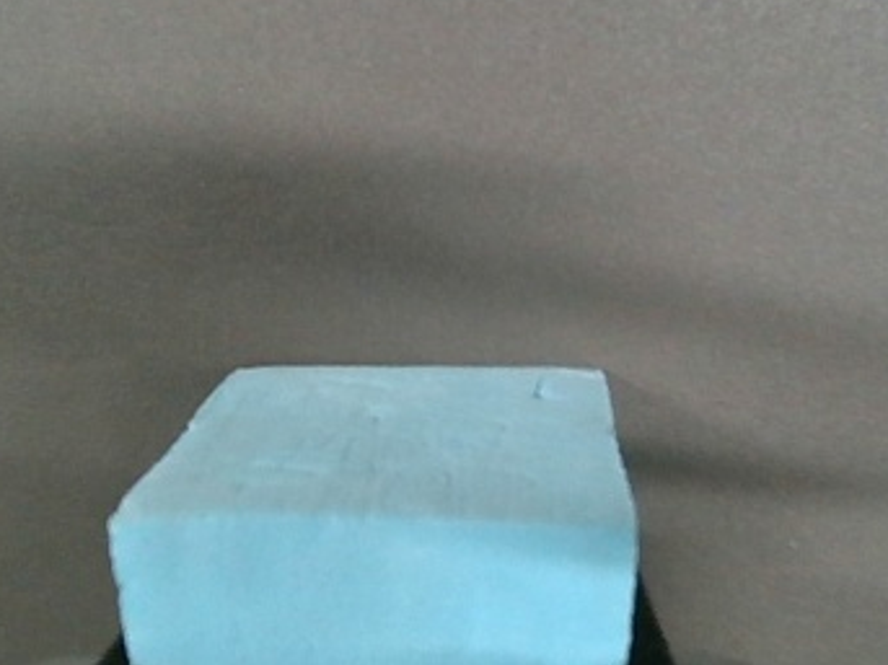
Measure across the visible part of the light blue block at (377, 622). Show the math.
Real size ~ 6.2 cm
Edges: (122, 622), (630, 622)
Size in the image = 630 - 122 = 508 px
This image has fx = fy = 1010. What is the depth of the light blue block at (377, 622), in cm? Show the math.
Distance = focal length * real size / size in the image = 1010 * 6.2 / 508 = 12.3 cm
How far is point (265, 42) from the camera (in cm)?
16.0
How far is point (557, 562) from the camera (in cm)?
12.0
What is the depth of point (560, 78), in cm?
15.8
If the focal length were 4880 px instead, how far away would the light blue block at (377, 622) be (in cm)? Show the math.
Distance = focal length * real size / size in the image = 4880 * 6.2 / 508 = 59.6 cm
